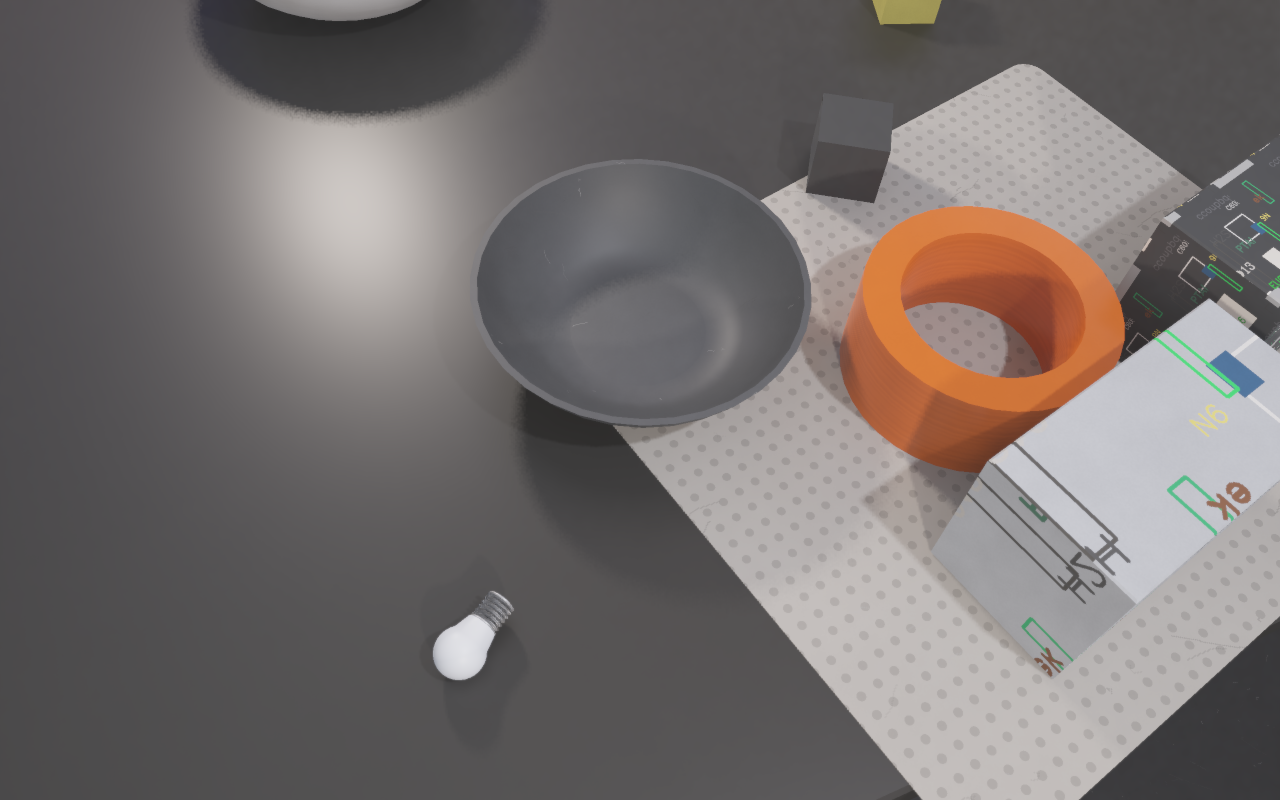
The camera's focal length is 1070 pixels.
distance from camera to the bowl near 640,292?

~0.490 meters

depth from camera for the box near 1120,486

~0.363 meters

If I drew a straight line from the bulb near 471,638 to the bowl near 640,292, how long would it be?

~0.183 meters

How much farther from the camera is the cube near 850,148 than the bulb near 471,638?

~0.124 meters

What is the true 3D distance from the spot at pixel 361,730 to the box near 1120,486?

~0.278 meters

What's the length of the vector from the spot at pixel 708,450 to the cube near 850,148?

~0.167 meters

Let me know the depth of the spot at pixel 166,482.

~0.432 meters

